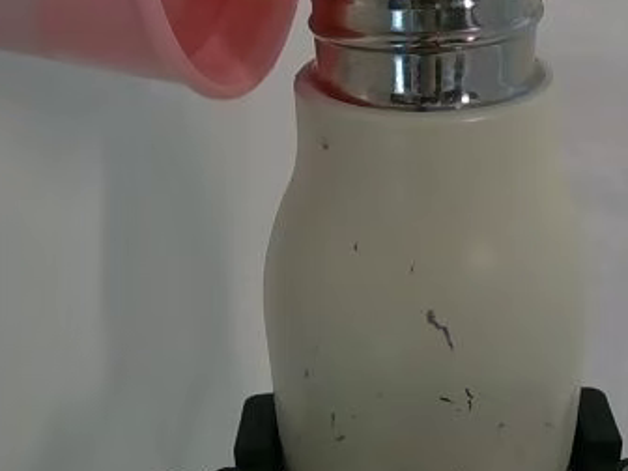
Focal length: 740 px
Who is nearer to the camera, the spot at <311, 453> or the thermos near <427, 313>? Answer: The thermos near <427, 313>.
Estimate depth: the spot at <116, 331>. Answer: 26.8 centimetres.
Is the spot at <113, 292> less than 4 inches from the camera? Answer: No.
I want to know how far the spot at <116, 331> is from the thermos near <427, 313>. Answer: 16.9 centimetres.
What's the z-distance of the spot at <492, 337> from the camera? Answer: 12.5 centimetres.
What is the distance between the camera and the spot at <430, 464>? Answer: 13.8 centimetres.
